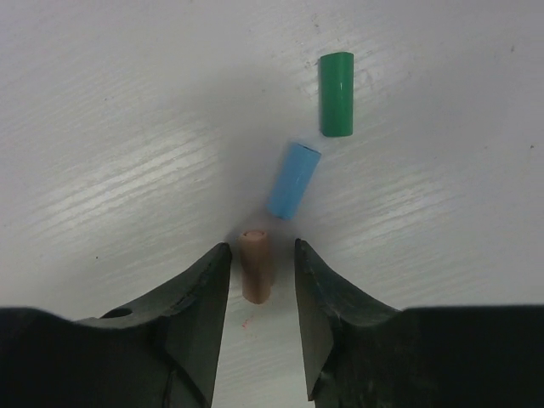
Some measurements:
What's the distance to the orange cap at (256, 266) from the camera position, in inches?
5.7
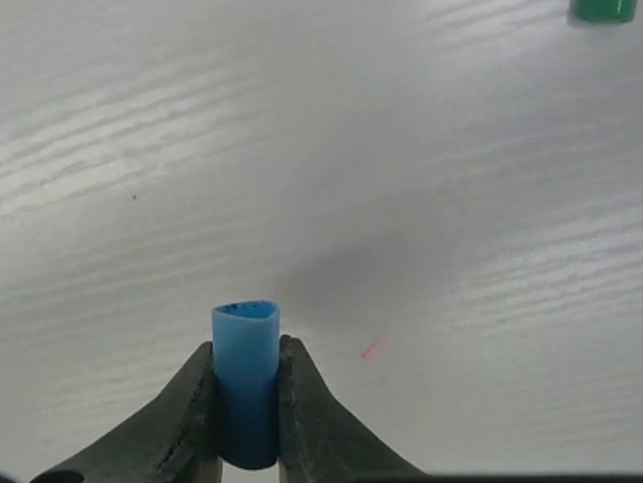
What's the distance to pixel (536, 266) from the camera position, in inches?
6.6
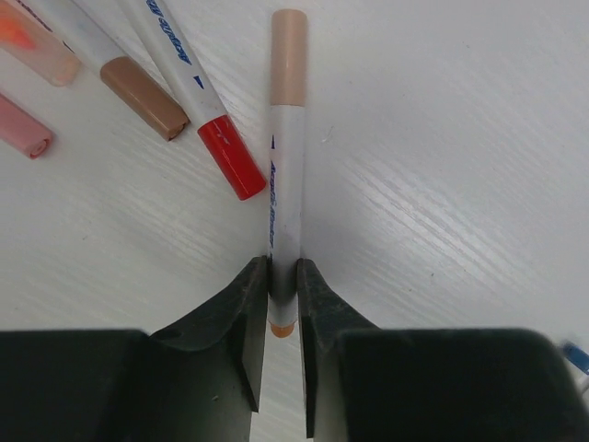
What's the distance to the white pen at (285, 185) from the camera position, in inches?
5.1
